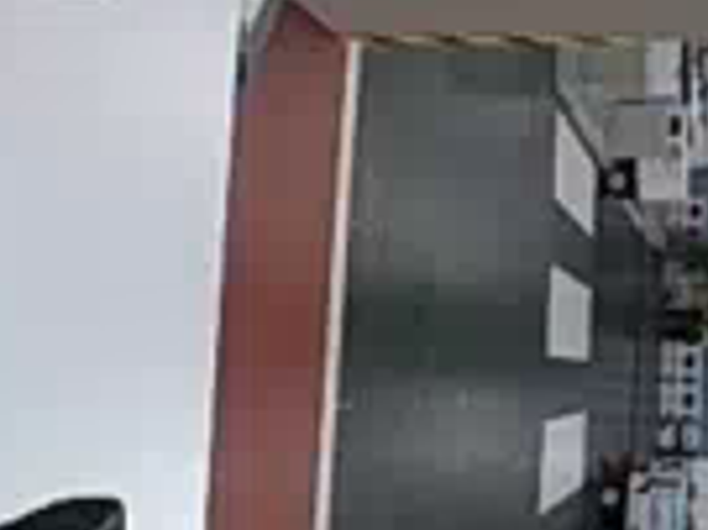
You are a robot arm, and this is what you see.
Depth-wise, the surface at <180, 501> or the surface at <374, 186>: which comes first?
The surface at <180, 501>
Is the surface at <191, 228> more in the foreground than the surface at <380, 18>?
Yes
Give me the range from the camera to the surface at <600, 285>. In m, please.
Roughly 8.73 metres
what is distance of the surface at <652, 380> to the camera
In m, please.
Roughly 11.19 metres
how far is it the surface at <652, 380> to the surface at <374, 186>
In m, please.
Roughly 8.29 metres
What's the depth to the surface at <673, 270>? In m, please.
Roughly 11.12 metres
The surface at <673, 270> is how far from the surface at <180, 501>? In m, please.
Roughly 11.04 metres
